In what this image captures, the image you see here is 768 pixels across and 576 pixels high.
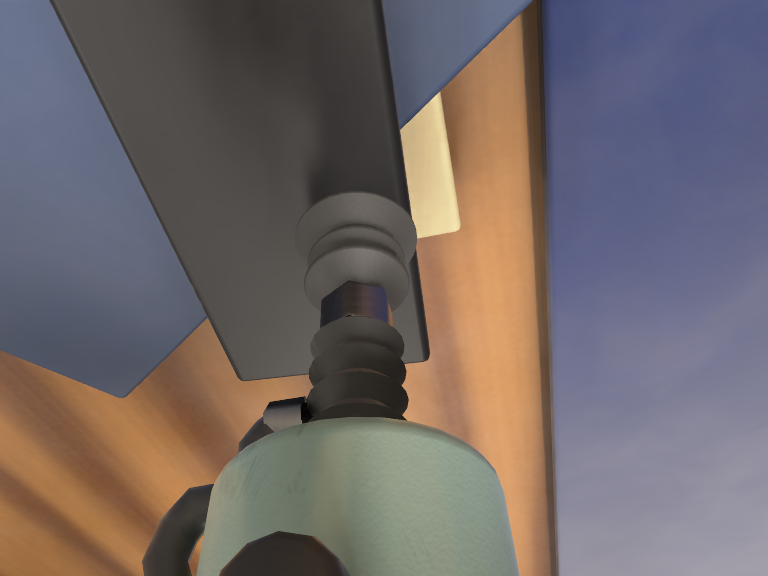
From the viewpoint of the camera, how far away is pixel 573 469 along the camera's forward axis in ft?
0.910

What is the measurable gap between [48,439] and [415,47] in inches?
9.75

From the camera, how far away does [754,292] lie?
0.200 metres

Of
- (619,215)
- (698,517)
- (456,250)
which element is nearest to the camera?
(619,215)

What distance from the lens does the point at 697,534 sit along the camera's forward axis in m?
0.331

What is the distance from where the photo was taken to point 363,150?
0.362ft

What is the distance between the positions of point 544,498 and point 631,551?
0.067m

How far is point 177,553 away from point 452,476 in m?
0.041

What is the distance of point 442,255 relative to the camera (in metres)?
0.203

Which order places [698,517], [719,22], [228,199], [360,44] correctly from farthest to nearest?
[698,517], [719,22], [228,199], [360,44]

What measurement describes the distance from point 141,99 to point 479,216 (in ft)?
0.376

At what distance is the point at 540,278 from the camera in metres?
0.212

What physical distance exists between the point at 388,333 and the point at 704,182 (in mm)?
117

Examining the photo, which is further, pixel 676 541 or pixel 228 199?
pixel 676 541

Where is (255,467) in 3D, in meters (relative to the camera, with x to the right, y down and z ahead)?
(-0.015, 0.021, 0.071)

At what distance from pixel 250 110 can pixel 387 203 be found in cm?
3.0

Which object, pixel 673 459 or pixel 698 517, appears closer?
pixel 673 459

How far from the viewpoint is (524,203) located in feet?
0.621

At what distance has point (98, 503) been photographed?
1.028 feet

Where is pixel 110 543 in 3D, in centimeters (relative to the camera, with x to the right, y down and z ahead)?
(-15.5, 14.5, 34.6)

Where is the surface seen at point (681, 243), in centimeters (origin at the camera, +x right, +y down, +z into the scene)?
(9.0, -1.3, 18.4)

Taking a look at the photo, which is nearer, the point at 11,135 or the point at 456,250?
the point at 11,135

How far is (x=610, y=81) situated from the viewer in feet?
0.484
